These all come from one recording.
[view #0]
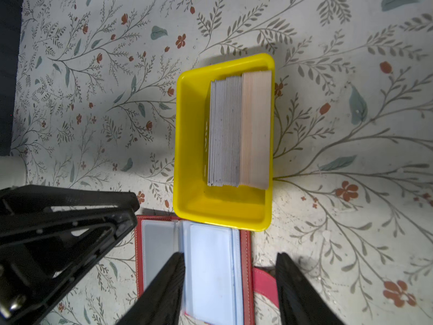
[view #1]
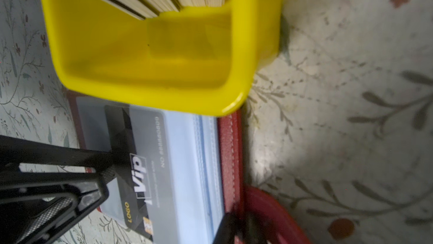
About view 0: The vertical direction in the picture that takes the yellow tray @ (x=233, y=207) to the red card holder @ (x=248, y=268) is down.
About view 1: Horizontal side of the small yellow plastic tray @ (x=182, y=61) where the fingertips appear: right
